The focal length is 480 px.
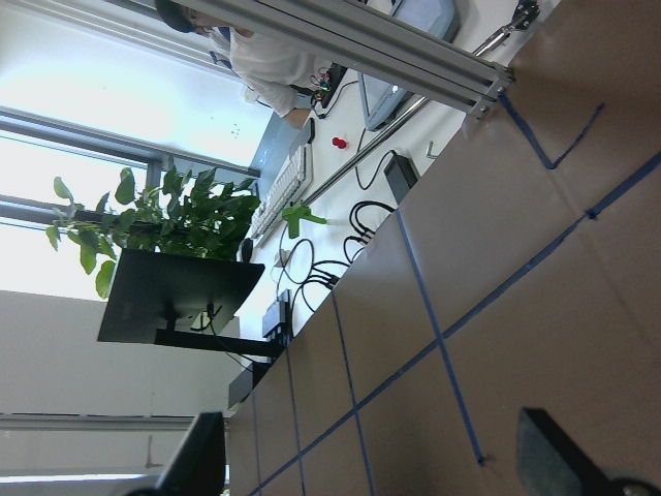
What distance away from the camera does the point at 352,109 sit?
115.7 cm

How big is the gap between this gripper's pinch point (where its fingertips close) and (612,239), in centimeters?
38.4

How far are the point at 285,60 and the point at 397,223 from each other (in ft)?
3.15

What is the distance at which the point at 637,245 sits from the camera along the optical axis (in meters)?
0.42

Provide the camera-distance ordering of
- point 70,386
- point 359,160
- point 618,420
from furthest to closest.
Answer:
point 70,386, point 359,160, point 618,420

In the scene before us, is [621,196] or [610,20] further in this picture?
[610,20]

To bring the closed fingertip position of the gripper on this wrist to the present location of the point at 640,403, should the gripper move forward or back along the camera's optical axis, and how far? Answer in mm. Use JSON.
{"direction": "forward", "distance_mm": 238}

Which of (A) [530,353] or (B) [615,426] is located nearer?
(B) [615,426]

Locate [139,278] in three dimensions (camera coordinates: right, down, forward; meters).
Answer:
(-0.429, 0.068, 1.070)

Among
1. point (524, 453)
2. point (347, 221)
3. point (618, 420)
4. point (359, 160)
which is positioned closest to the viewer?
point (524, 453)

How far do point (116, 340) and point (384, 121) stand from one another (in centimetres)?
91.5

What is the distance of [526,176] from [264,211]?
111.3cm

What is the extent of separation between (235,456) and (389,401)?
75.1 centimetres

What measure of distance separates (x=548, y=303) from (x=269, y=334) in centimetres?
97.0

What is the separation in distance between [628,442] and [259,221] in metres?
1.33

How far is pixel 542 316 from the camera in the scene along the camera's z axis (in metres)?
0.50

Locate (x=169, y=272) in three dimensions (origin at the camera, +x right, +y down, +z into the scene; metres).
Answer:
(-0.362, 0.054, 1.070)

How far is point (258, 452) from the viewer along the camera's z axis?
1.15 m

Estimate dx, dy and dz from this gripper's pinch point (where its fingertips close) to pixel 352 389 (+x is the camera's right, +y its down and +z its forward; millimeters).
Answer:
(22, 181, 654)

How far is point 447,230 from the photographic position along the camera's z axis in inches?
25.87

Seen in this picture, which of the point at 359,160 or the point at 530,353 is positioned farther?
the point at 359,160

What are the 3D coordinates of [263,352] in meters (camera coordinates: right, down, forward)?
(-0.183, 0.279, 1.278)

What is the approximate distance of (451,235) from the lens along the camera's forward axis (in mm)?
649

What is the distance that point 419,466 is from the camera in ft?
2.07

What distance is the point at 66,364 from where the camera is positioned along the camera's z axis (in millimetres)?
2365

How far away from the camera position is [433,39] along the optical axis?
1.752ft

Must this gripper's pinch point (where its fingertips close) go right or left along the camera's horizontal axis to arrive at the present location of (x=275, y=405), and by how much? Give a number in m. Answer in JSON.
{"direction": "left", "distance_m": 0.144}
